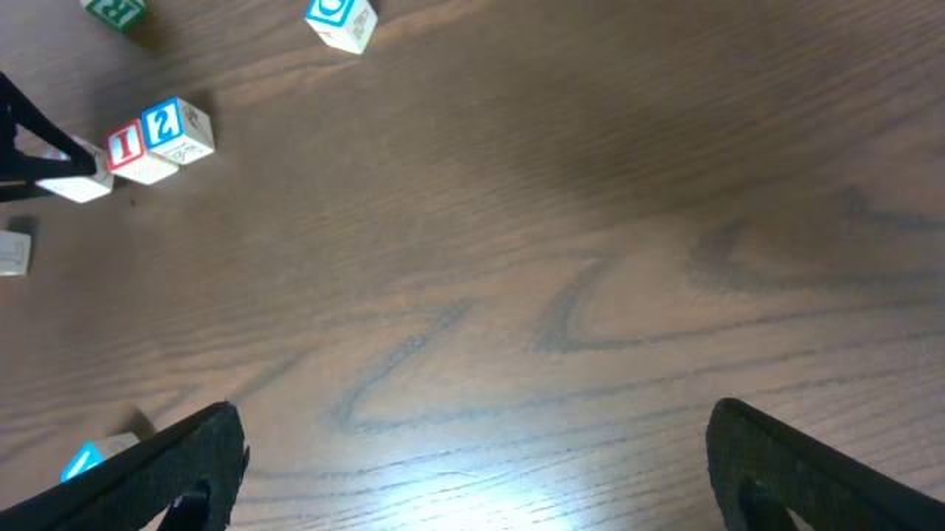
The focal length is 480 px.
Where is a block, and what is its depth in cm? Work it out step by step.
Location: (335, 28)
Edges: (313, 27), (374, 27)
Size in the image = 374 - 313 = 61 px
Real size ≈ 3.9 cm
Depth = focal length · real size / size in the image = 480 · 3.9 / 61 = 30.7 cm
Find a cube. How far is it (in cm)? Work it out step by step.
Location: (179, 133)
Edges: (148, 146), (208, 117)
Size in the image = √((208 - 148)² + (146 - 117)²) = 67 px
Real size ≈ 4.4 cm
Depth = focal length · real size / size in the image = 480 · 4.4 / 67 = 31.5 cm
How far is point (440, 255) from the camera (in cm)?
29.2
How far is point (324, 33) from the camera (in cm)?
31.2
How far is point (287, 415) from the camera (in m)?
0.299
